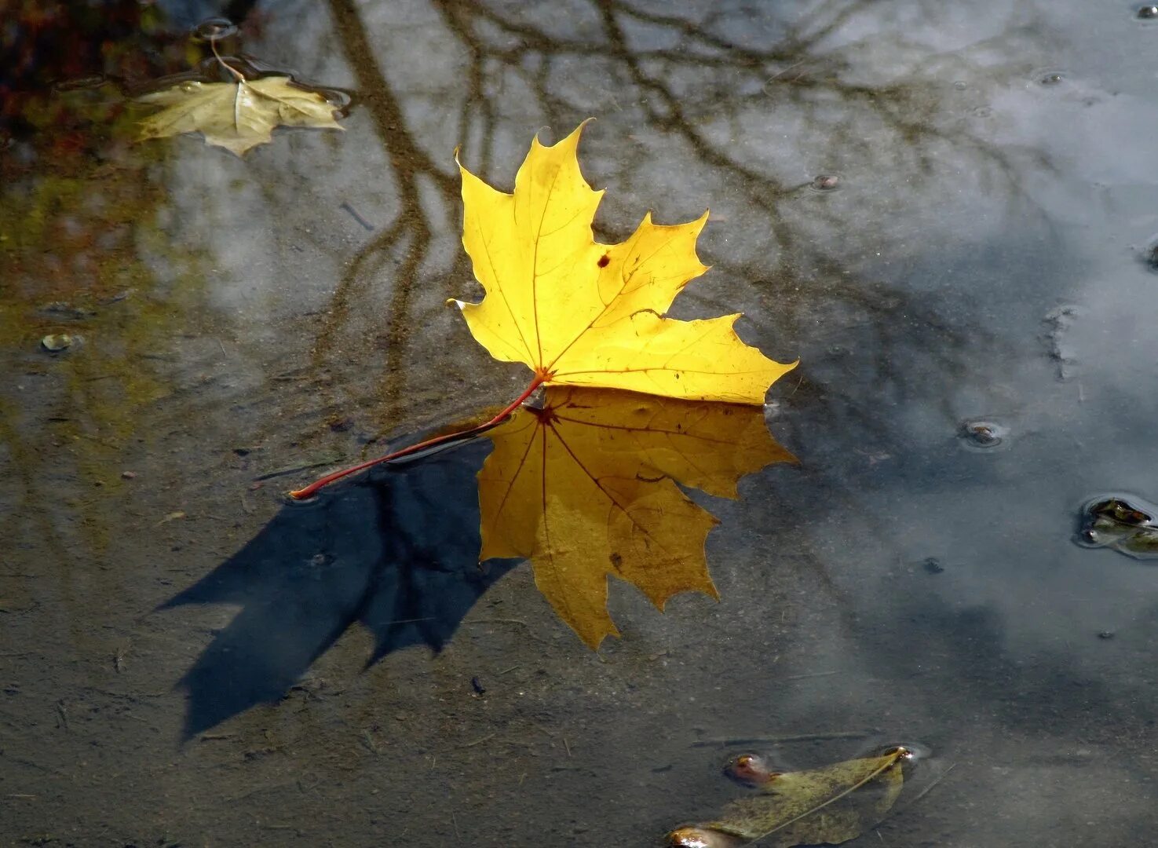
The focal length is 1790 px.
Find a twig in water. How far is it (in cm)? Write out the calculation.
Pixel: (777, 740)
Opposite edges: (692, 743), (874, 732)
Apparent span = sqrt((874 - 692)^2 + (743 - 732)^2) = 182 px
Actual span: about 5.3 cm
Depth = focal length * actual span / apparent span = 1790 * 5.3 / 182 = 52.1 cm
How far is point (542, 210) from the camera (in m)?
0.594
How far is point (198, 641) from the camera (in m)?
0.555
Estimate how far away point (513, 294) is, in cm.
60.6
